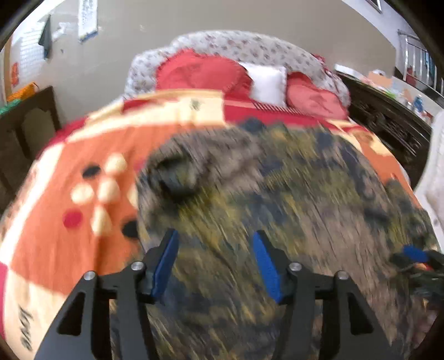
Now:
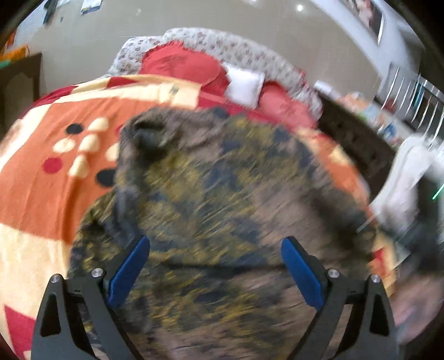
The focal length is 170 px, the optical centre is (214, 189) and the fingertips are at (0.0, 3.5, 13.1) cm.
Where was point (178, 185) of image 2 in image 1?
[217, 230]
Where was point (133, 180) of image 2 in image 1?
[162, 232]
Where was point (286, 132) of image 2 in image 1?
[328, 134]
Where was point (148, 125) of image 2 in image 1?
[172, 160]
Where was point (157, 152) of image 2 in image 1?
[185, 195]
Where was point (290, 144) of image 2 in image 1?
[335, 149]
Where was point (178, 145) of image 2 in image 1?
[210, 179]
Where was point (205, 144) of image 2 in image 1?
[241, 171]
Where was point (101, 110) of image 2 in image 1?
[118, 145]
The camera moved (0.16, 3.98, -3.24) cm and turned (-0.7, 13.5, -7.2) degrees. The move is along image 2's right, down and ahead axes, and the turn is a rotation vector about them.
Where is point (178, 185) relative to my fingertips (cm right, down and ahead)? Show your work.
Match in image 1: (217, 230)
Lens distortion: small
Without the rotation = (217, 230) rotated by (0.7, -13.5, 7.2) degrees = (171, 226)
Disparity in y = 226 − 185 = 41 px
Pixels from centre = 226 − 189 = 37 px
Depth = (focal length × move down − pixels from centre × move ahead) / disparity = (170 × 3.98 − 37 × (-3.24)) / 41 = (676.6 − (-119.88)) / 41 = 796.48 / 41 = 19.4 cm
Right of the camera ≈ -4.3 cm
Down from the camera ≈ -0.4 cm
Offset = (right, down, depth) − fingertips = (-4.3, -0.4, 19.4) − (0.0, 3.5, 13.1) = (-4.3, -3.9, 6.3) cm
Would the fingertips close on that exact spot? no
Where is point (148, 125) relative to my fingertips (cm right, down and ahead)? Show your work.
Match in image 1: (172, 160)
Lens distortion: too large to triangulate
Depth by eye ≈ 20.5 cm
Right of the camera ≈ -8.9 cm
Down from the camera ≈ -8.6 cm
Offset = (right, down, depth) − fingertips = (-8.9, -8.6, 20.5) − (0.0, 3.5, 13.1) = (-8.9, -12.1, 7.4) cm
Would the fingertips close on that exact spot? no
